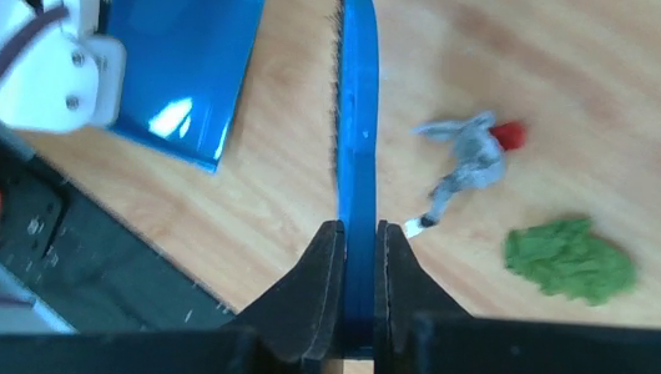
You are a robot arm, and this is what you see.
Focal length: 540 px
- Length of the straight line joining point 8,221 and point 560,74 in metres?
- approx. 0.460 m
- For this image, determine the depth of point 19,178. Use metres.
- approx. 0.463 m
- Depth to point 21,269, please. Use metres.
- approx. 0.484 m
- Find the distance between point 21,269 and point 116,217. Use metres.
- approx. 0.116 m
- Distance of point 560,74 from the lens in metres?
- approx. 0.295 m
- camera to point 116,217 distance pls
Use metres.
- approx. 0.444 m
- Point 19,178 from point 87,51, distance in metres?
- approx. 0.282 m
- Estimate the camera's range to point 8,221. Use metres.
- approx. 0.478 m
